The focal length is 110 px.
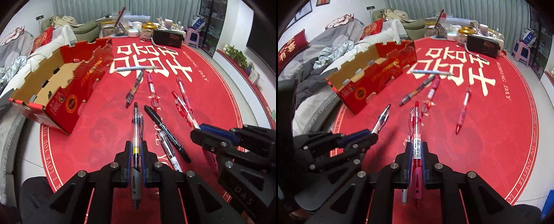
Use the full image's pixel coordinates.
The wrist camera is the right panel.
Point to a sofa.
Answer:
[317, 56]

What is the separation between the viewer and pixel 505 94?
0.22 m

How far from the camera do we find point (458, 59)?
13.65 inches

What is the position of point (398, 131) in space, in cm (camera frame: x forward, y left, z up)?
(21.2, 3.8, -2.7)

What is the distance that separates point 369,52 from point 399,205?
0.57m

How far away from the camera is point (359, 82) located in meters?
0.22

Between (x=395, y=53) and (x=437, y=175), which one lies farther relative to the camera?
(x=395, y=53)

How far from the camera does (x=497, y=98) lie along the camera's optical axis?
0.22 meters

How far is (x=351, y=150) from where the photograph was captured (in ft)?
0.34

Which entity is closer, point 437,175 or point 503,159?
point 437,175

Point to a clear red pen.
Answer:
[416, 127]

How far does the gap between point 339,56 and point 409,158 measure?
126.1cm

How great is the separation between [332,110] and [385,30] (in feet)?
4.26

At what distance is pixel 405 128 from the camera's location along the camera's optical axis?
0.699ft

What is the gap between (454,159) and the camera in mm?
164

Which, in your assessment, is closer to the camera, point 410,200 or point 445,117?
point 410,200

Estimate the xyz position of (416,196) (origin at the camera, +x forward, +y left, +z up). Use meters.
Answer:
(0.086, 0.001, -0.080)

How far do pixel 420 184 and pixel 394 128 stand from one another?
14.0 centimetres

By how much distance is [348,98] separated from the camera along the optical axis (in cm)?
21.6

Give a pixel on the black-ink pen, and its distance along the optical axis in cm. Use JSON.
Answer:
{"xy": [382, 119], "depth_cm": 16.7}
